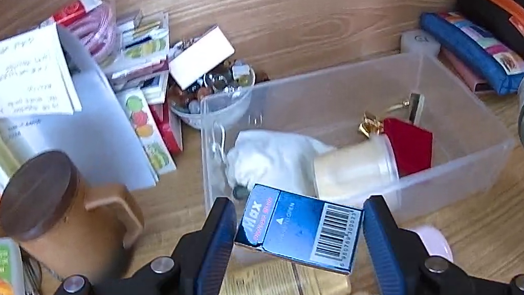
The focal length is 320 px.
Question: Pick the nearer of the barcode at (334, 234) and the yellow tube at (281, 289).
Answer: the barcode

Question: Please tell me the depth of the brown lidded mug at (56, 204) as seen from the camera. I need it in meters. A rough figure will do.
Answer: about 0.17 m

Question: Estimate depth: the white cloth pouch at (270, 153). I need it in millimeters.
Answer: about 276 mm

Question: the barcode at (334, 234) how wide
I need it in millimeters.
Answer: about 14 mm

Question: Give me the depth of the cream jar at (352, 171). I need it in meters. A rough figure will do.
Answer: about 0.24 m

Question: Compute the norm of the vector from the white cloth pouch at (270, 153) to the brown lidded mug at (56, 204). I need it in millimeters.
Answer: about 185 mm

